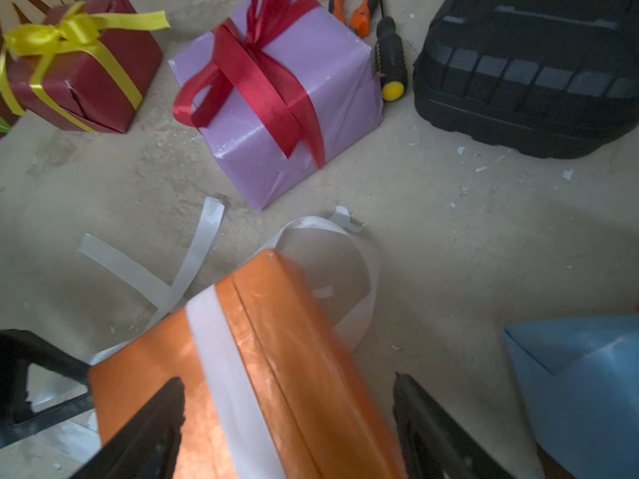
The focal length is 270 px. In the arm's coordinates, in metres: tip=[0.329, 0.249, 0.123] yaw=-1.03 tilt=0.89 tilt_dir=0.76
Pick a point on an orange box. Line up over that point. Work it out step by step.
Orange box: pixel (333, 436)
Spot straight below the gripper: (308, 384)
Offset right in the picture ≈ 0.010 m
Offset up in the picture ≈ -0.018 m
Picture right, in the arm's axes = (cos(yaw), sin(yaw)) = (cos(-1.03), sin(-1.03)) = (0.515, -0.857)
Picture up, in the arm's axes = (-sin(yaw), cos(yaw)) = (0.857, 0.515)
Move = offset right × picture right + offset up × picture up = 0.010 × (0.515, -0.857) + (-0.018) × (0.857, 0.515) = (-0.010, -0.018) m
New position = tip + move = (0.329, 0.249) + (-0.010, -0.018) = (0.319, 0.231) m
Distance to move = √((-0.010)² + (-0.018)²) = 0.021 m
Lined up before the move (within 0.02 m)? 0.021 ≥ 0.02, so no
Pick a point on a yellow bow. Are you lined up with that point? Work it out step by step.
Yellow bow: pixel (46, 40)
Spot straight below the gripper: (308, 384)
Offset right in the picture ≈ -0.301 m
Offset up in the picture ≈ 0.328 m
Picture right, in the arm's axes = (cos(yaw), sin(yaw)) = (cos(-1.03), sin(-1.03)) = (0.515, -0.857)
Picture up, in the arm's axes = (-sin(yaw), cos(yaw)) = (0.857, 0.515)
Move = offset right × picture right + offset up × picture up = -0.301 × (0.515, -0.857) + 0.328 × (0.857, 0.515) = (0.126, 0.427) m
New position = tip + move = (0.329, 0.249) + (0.126, 0.427) = (0.455, 0.676) m
Distance to move = √(0.126² + 0.427²) = 0.445 m
Lined up (within 0.02 m)? 0.445 ≥ 0.02, so no
